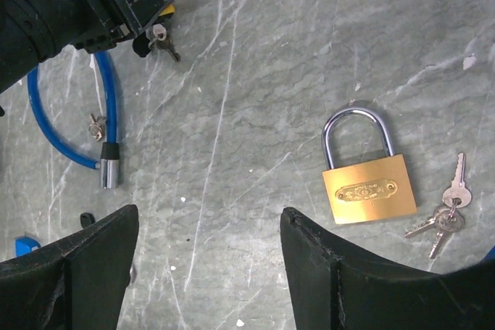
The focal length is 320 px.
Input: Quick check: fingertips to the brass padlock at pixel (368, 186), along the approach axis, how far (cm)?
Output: roughly 8.2 centimeters
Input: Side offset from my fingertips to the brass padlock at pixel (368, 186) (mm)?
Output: right: 131 millimeters
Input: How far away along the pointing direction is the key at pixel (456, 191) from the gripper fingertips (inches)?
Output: roughly 2.7 inches
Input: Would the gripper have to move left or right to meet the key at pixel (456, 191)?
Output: right
